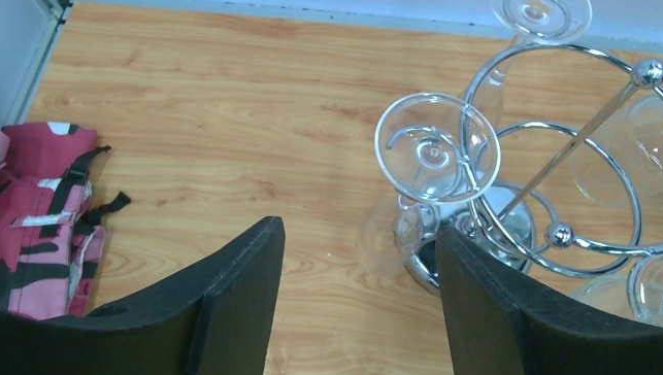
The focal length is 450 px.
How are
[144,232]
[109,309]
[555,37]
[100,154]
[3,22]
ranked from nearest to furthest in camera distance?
[109,309] < [555,37] < [144,232] < [100,154] < [3,22]

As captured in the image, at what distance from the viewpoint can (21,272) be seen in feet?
1.358

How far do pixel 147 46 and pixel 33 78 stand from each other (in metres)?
0.148

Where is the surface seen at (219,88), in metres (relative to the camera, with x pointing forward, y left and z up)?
(0.541, 0.134, 0.119)

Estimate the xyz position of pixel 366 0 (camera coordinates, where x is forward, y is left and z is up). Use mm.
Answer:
(583, -47, 249)

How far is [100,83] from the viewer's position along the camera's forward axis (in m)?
0.542

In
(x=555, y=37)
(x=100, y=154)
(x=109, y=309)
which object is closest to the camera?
(x=109, y=309)

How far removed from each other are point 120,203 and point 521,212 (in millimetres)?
424

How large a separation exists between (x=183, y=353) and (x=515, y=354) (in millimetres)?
53

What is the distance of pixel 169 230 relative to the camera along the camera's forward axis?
474 mm

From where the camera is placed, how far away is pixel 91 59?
1.826 feet

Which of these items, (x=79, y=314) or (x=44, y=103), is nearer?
(x=79, y=314)

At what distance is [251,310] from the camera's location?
0.360 feet

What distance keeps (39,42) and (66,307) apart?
384 millimetres

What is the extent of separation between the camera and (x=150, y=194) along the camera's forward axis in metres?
0.489

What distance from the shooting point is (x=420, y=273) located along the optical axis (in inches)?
17.44

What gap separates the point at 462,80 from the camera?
0.546 m

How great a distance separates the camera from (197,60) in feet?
1.826

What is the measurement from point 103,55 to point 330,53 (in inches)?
10.99

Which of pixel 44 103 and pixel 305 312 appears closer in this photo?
pixel 305 312

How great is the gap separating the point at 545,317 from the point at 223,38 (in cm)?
56.7

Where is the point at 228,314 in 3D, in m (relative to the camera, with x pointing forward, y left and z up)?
(0.092, 0.021, -0.026)

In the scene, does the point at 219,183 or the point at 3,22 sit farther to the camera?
the point at 3,22
